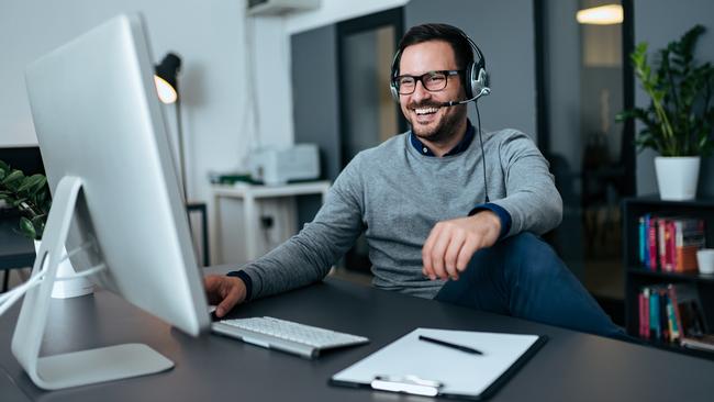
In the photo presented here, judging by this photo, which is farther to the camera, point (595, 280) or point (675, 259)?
point (595, 280)

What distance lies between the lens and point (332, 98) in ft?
17.0

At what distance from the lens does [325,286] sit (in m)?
1.45

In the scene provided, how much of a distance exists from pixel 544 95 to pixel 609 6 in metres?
0.55

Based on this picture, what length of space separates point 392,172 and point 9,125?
11.3ft

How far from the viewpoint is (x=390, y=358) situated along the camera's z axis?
94cm

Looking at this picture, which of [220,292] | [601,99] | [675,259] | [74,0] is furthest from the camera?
[74,0]

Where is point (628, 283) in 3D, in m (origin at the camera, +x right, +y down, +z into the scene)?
(1.14, 0.35, 3.12)

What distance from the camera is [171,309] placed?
0.79m

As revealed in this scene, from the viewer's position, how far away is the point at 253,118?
17.6 feet

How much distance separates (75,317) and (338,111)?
399cm

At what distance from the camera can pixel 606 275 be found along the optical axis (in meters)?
3.66

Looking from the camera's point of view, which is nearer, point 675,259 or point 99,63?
point 99,63

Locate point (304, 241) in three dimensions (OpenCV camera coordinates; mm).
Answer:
(-111, 85, 1570)

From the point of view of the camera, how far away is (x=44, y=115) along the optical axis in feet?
3.29

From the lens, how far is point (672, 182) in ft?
9.61

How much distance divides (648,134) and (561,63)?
0.77 m

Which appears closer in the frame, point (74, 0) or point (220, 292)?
point (220, 292)

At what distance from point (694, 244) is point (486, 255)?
211cm

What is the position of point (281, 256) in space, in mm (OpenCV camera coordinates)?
(-148, 109, 1453)

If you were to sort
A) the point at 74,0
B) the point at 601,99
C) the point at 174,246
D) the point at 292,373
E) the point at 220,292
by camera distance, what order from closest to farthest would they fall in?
the point at 174,246, the point at 292,373, the point at 220,292, the point at 601,99, the point at 74,0

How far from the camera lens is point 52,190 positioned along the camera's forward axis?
1097 mm

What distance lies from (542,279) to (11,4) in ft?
14.0
